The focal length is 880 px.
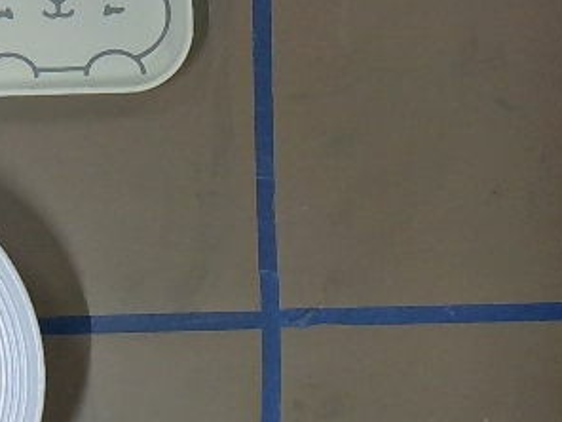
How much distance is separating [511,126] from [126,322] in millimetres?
234

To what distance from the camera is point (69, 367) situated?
0.477 meters

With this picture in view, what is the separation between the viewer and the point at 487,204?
0.479 m

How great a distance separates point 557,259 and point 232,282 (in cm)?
17.8

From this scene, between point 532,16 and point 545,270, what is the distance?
0.138m

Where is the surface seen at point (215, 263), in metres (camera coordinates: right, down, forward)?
(-0.035, 0.028, 0.477)

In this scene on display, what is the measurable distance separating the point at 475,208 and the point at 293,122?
0.359ft

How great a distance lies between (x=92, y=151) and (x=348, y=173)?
13.8 centimetres

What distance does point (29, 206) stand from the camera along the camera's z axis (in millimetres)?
475

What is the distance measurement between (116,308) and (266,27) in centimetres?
17.1

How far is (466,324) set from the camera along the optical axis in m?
0.480

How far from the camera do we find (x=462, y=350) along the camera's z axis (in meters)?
0.480

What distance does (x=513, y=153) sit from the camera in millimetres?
479

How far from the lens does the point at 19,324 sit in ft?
1.460

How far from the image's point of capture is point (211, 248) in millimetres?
477

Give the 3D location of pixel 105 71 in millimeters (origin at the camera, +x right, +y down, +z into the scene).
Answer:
(-93, -74, 473)

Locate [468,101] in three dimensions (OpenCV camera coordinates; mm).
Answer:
(101, -59, 478)

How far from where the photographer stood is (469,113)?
0.479 meters
